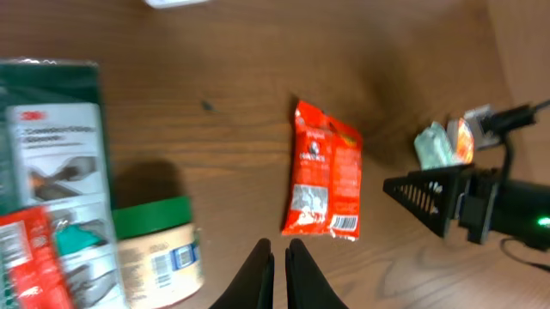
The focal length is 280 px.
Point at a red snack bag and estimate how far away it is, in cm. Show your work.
Location: (323, 211)
Edges: (320, 234), (332, 117)
Apparent size = √((332 − 320)² + (234 − 117)²) = 118 px
Actual size ≈ 15.6 cm
Distance from the camera = focal length × actual size ÷ apparent size = 280 × 15.6 ÷ 118 = 37.0 cm
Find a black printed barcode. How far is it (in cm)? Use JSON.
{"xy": [345, 222], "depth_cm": 35.6}
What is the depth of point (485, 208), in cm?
25.4
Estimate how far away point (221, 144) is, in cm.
32.4
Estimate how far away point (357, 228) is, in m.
0.368
